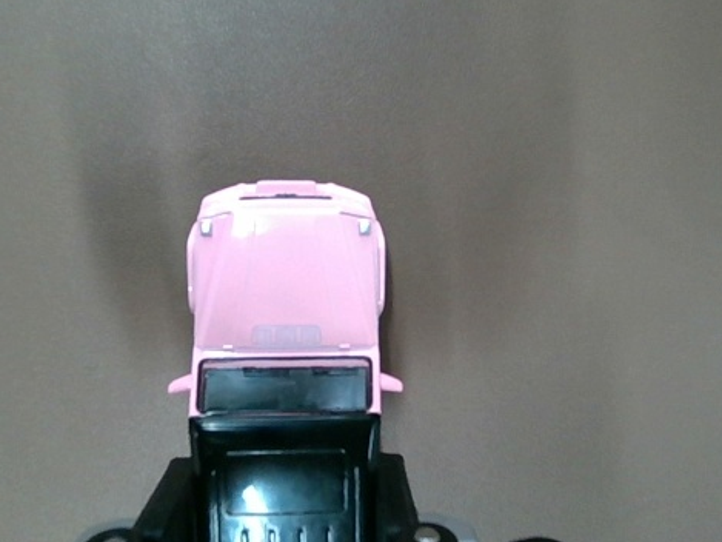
Seen from the camera, pixel (410, 471) lies at a depth of nineteen centimetres.
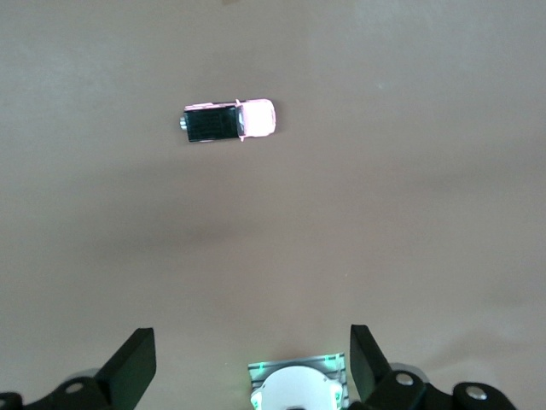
Seen from the camera, pixel (233, 104) lies at a depth of forty-six centimetres.
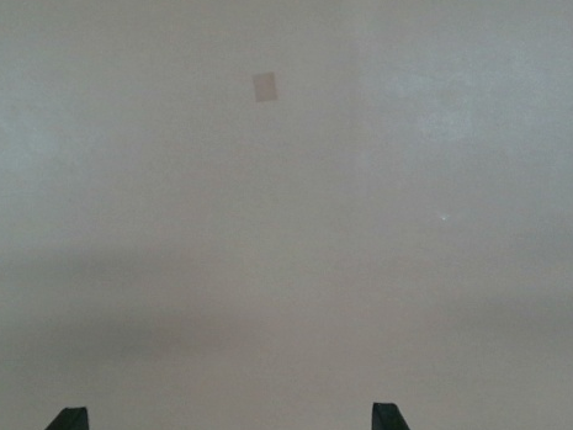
Seen from the camera, pixel (111, 178) lies at a depth of fifty-three centimetres.
